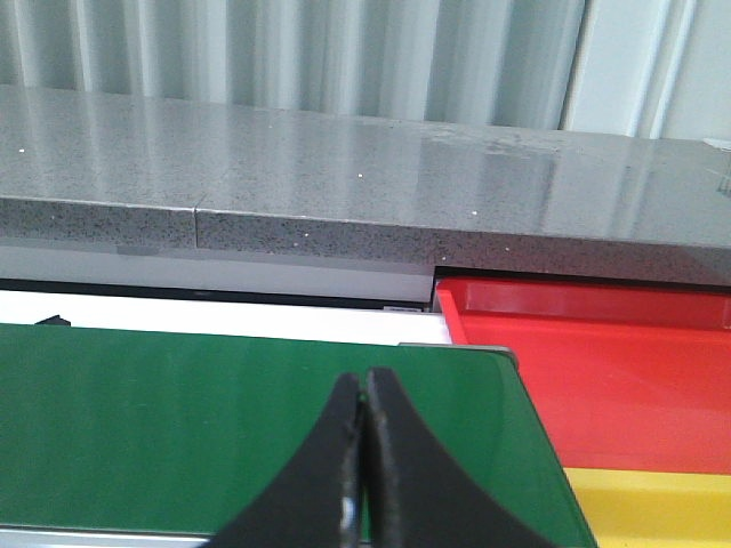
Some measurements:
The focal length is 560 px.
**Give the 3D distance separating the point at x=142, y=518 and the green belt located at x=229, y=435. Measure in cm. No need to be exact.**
6 cm.

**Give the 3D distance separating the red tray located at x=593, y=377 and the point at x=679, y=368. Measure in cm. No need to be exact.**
9 cm.

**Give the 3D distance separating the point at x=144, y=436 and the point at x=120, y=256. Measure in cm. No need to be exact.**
30 cm.

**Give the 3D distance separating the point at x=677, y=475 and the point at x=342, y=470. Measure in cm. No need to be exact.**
33 cm.

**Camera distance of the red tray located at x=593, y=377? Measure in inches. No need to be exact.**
19 in.

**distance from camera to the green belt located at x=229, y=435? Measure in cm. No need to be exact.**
28 cm.

